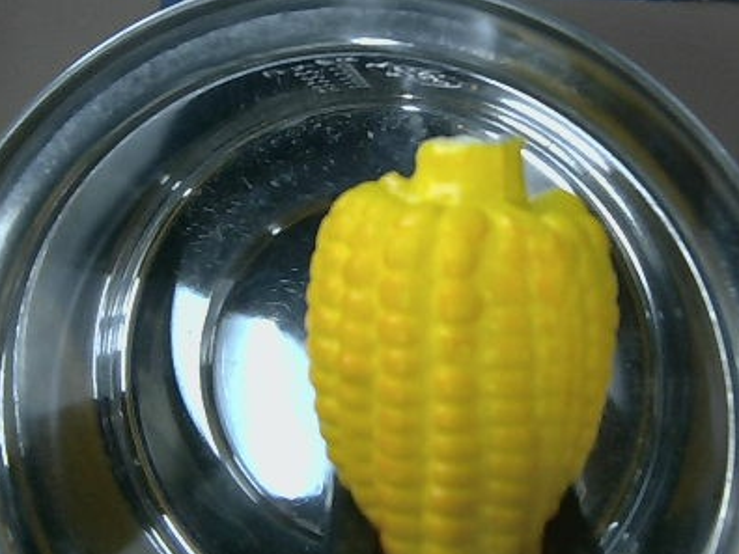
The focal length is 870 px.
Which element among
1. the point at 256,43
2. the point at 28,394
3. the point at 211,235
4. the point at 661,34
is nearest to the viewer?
the point at 256,43

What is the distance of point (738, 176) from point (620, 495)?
11.9 centimetres

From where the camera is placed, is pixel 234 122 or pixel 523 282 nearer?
pixel 523 282

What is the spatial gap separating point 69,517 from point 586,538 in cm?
18.5

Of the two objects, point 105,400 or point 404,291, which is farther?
point 105,400

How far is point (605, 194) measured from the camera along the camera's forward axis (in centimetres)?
24.4

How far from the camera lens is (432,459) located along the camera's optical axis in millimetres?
135

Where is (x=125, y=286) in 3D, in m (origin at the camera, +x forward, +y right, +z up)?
(0.298, -0.083, -0.003)

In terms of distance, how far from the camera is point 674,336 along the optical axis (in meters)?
0.251

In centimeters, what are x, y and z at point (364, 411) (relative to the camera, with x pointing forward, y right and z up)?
(13.9, -0.1, -2.1)

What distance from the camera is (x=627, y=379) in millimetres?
276

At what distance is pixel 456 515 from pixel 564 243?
0.149 feet

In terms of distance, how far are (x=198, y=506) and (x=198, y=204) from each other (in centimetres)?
10.9

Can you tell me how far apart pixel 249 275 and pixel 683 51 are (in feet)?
0.620

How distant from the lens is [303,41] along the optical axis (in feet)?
0.747

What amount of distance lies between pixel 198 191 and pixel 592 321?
18.8 centimetres

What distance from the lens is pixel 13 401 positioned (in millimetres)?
252

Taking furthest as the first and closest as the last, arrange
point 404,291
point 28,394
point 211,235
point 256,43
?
point 211,235
point 28,394
point 256,43
point 404,291

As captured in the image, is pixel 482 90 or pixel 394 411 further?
pixel 482 90

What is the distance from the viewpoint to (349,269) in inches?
5.44

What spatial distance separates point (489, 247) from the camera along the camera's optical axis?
0.134 metres

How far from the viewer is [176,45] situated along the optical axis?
0.226 meters

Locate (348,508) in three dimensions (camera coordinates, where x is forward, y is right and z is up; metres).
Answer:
(0.145, -0.003, -0.038)
